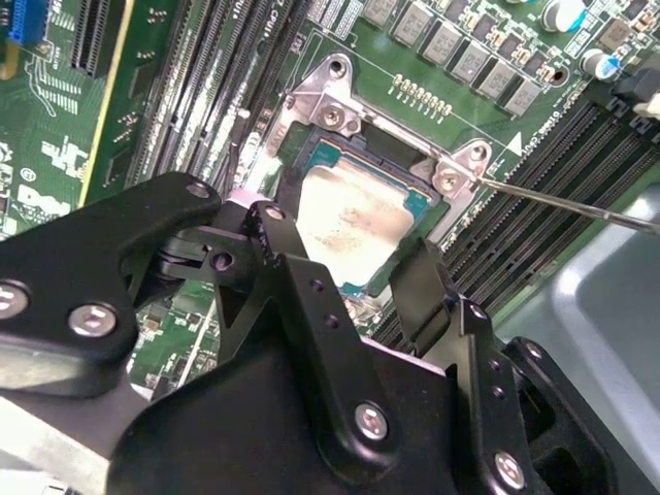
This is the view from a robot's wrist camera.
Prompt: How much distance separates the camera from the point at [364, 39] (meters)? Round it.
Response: Around 0.12m.

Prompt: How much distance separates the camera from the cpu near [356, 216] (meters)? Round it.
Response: Around 0.15m.

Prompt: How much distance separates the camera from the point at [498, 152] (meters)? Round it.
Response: Around 0.14m.

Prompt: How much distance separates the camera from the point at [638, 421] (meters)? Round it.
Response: Around 0.12m.

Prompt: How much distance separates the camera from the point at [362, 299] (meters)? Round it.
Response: Around 0.18m.

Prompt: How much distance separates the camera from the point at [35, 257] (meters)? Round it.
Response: Around 0.06m.

